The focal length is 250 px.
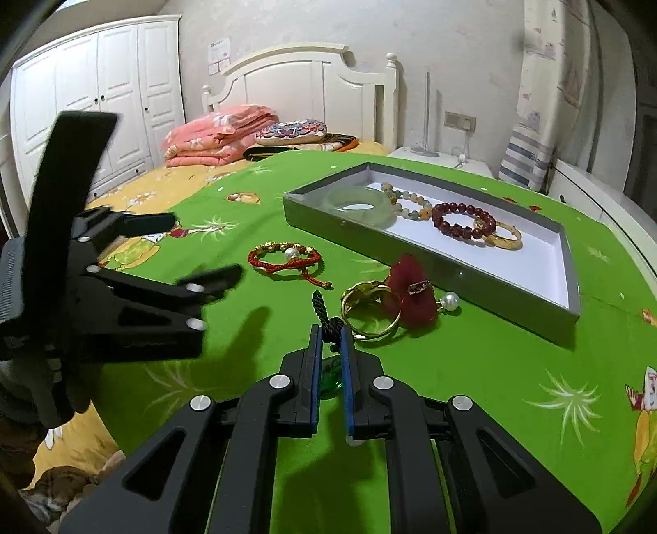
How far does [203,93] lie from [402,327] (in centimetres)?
236.5

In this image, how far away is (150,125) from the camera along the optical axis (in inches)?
61.20

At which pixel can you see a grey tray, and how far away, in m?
(452, 275), 0.173 m

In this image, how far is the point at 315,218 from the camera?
0.240m

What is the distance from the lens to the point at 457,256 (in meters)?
0.217

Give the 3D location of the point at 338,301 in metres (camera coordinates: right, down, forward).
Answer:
(0.006, 0.022, 0.186)

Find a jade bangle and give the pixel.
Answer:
[370, 216]

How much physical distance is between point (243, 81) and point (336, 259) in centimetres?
189.6

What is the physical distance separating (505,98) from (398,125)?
65.9 cm

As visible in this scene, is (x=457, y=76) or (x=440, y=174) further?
(x=457, y=76)

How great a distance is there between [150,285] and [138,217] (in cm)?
10.1

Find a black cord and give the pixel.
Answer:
[325, 312]

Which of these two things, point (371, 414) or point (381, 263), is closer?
point (371, 414)

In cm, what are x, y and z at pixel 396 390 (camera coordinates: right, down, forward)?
(2.0, 3.6, 6.9)

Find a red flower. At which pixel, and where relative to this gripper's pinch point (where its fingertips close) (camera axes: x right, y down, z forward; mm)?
(411, 296), offset (49, -21, 24)

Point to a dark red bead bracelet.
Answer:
(460,226)

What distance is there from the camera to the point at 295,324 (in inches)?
6.71

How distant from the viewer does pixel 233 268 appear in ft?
0.543

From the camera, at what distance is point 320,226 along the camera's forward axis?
0.793ft

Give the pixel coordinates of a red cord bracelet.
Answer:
(276, 265)

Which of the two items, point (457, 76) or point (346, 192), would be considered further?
point (457, 76)

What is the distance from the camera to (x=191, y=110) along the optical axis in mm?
1779

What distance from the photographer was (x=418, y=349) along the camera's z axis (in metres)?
0.149
